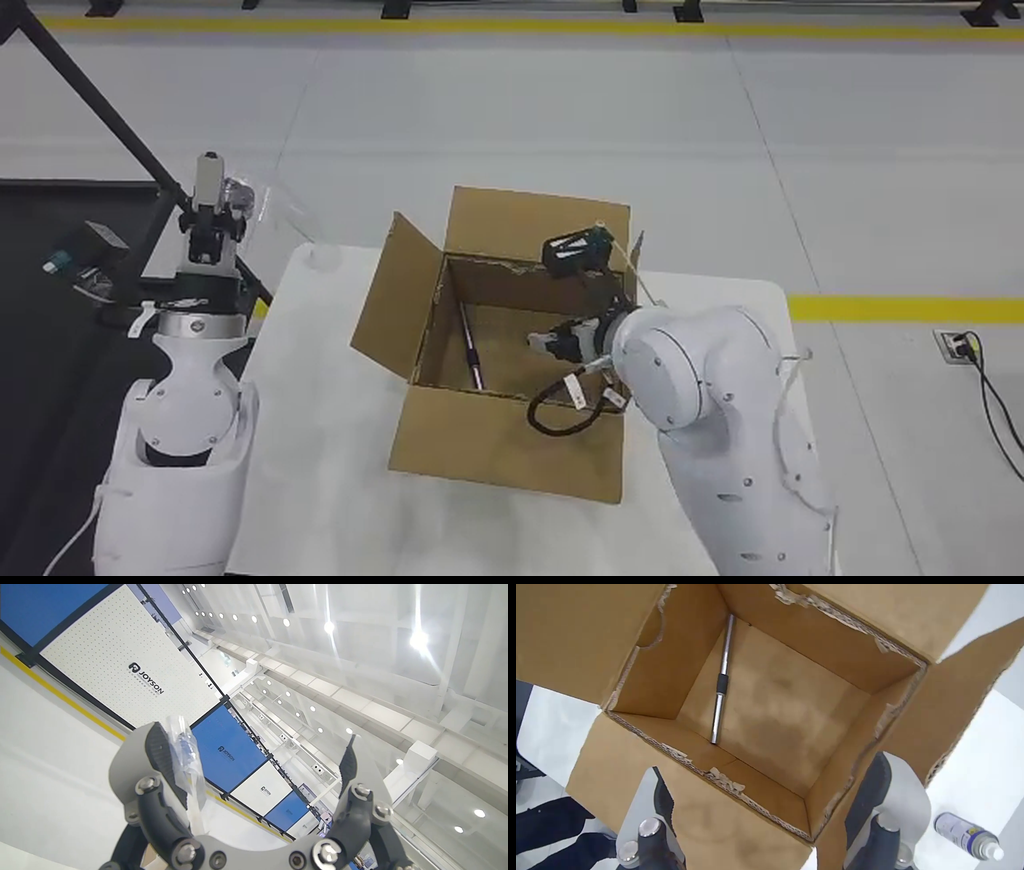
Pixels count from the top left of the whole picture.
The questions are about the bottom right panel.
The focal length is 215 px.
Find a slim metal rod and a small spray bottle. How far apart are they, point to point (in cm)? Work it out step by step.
Slim metal rod: pixel (722, 680), depth ≈ 38.1 cm
Small spray bottle: pixel (967, 835), depth ≈ 30.9 cm
Offset across the image ≈ 46.5 cm
Depth offset = 38.1 - 30.9 = 7.2 cm
Straight-line distance = sqrt(offset across the image^2 + depth offset^2) = sqrt(46.5^2 + 7.2^2) = 47.1 cm
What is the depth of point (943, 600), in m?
0.193
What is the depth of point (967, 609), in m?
0.190
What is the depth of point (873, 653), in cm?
25.1
